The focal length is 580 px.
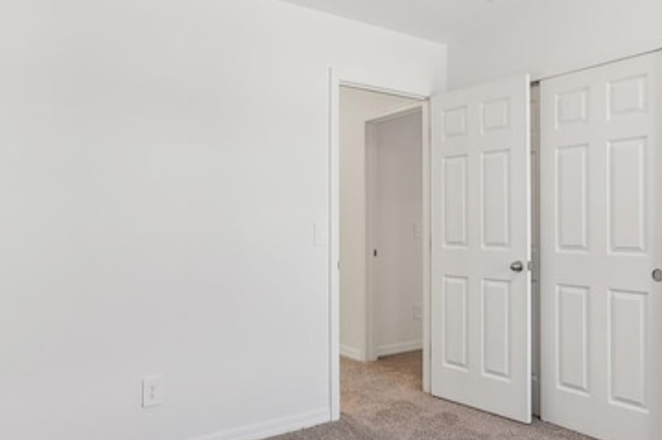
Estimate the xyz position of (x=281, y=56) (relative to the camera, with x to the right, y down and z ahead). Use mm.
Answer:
(-258, -895, 3236)

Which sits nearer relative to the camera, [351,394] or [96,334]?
[96,334]

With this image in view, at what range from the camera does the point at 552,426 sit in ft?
10.1

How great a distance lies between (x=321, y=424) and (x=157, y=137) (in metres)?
1.78

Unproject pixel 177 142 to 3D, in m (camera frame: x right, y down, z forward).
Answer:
(-0.73, -0.37, 2.93)

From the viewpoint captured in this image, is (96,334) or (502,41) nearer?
(96,334)

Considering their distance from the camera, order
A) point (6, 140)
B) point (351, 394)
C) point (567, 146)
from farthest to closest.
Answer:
point (351, 394) → point (567, 146) → point (6, 140)

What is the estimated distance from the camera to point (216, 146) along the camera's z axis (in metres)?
3.03

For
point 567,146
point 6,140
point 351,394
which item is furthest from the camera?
point 351,394

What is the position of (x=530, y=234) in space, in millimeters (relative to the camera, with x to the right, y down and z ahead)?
(1135, 85, 3168)

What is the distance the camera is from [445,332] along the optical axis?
3.70 meters

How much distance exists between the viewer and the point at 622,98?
2.76m

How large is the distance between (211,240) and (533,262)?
5.92ft

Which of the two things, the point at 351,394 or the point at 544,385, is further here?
the point at 351,394

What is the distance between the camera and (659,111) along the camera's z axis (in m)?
2.60

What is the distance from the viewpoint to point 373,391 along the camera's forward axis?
3.91 meters

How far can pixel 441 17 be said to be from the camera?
11.1ft

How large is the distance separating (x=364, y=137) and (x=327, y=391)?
2.23 metres

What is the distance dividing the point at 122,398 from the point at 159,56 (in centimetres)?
162

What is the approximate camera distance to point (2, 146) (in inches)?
99.9

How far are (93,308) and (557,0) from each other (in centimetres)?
283

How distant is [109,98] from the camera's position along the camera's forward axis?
276 cm

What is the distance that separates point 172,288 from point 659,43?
261 centimetres
